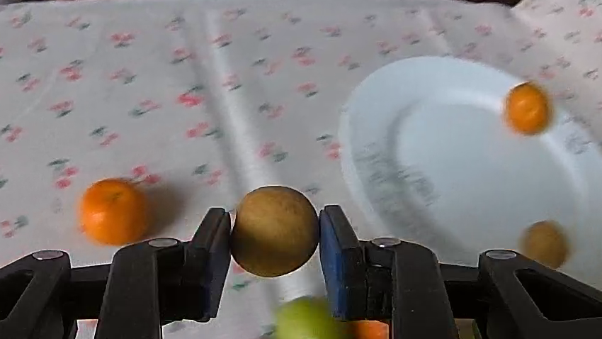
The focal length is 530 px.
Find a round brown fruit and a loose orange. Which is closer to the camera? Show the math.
Round brown fruit: pixel (275, 230), depth: about 13.6 cm
Loose orange: pixel (114, 210), depth: about 22.6 cm
Depths: 13.6 < 22.6
Answer: round brown fruit
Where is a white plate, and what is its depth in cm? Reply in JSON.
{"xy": [456, 163], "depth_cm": 31.6}
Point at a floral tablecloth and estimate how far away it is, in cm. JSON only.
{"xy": [31, 99], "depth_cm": 28.9}
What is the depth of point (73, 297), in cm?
8.5
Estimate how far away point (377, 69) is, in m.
0.351
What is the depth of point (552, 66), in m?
0.435
